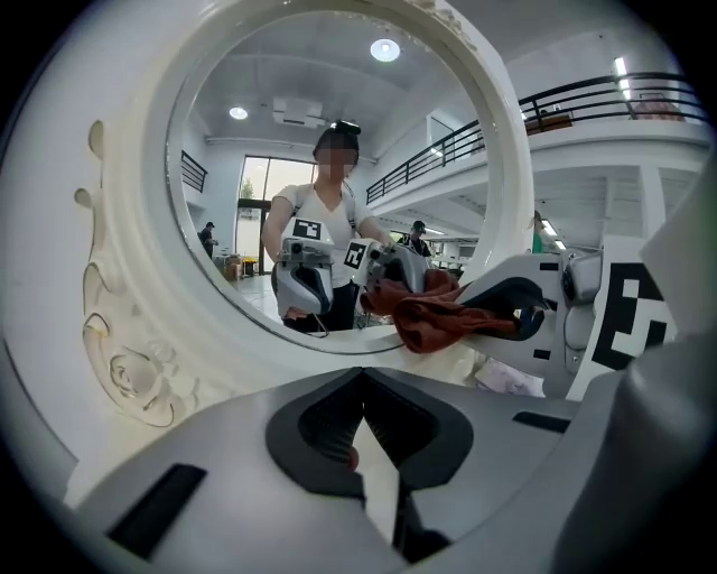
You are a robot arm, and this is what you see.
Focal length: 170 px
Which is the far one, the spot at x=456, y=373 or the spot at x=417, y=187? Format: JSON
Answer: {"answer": "spot at x=417, y=187"}
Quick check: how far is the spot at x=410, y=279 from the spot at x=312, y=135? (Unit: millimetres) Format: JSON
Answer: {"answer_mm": 6653}
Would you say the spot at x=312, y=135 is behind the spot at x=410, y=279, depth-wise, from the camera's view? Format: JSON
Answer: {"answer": true}
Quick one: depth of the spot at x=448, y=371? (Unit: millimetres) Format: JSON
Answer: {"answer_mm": 216}
